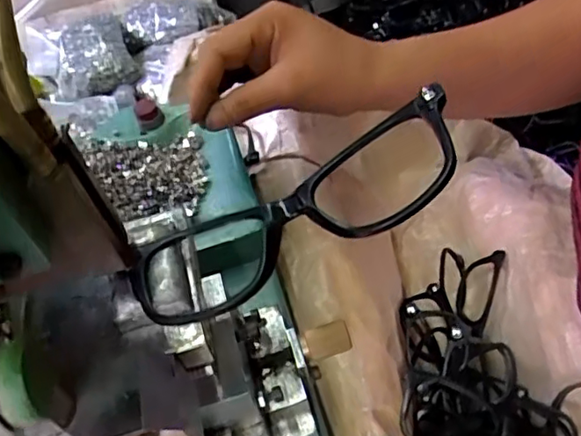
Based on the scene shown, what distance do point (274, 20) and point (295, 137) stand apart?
0.158m

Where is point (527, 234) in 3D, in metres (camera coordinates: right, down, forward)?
(0.194, 0.013, 0.481)

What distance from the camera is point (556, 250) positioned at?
452 mm

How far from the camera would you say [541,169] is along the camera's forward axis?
0.668 metres

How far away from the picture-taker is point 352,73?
14.82 inches

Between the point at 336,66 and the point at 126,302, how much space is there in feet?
0.705

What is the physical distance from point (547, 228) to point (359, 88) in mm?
207

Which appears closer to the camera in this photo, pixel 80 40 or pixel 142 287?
pixel 142 287

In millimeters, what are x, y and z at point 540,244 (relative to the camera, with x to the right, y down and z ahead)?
(196, 21, 460)

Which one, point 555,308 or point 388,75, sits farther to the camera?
point 555,308

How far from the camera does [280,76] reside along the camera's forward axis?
363 mm

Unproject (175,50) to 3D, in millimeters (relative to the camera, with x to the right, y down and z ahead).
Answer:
(-116, -169, 591)

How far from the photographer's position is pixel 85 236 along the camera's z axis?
203 mm

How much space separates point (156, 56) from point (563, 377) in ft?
1.561

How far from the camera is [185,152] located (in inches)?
17.99

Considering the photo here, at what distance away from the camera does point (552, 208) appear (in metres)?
0.489

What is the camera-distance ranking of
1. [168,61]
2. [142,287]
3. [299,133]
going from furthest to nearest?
[168,61] → [299,133] → [142,287]

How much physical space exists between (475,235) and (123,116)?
325 millimetres

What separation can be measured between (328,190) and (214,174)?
0.108m

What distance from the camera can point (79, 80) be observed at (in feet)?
1.947

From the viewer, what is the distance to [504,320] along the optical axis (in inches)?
18.42

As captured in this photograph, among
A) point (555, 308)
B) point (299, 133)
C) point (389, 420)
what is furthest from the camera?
point (299, 133)

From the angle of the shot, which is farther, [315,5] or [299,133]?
[315,5]
